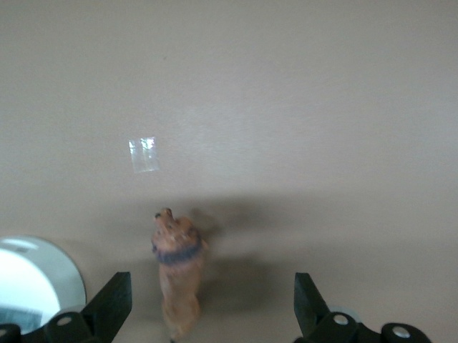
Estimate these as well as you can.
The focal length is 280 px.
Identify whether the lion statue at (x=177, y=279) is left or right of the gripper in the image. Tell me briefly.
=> Left, no doubt.
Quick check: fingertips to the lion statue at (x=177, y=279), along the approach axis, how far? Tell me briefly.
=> 2.9 cm from the fingertips.
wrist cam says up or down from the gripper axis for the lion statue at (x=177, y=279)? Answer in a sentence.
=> Go down to aim at the lion statue at (x=177, y=279).
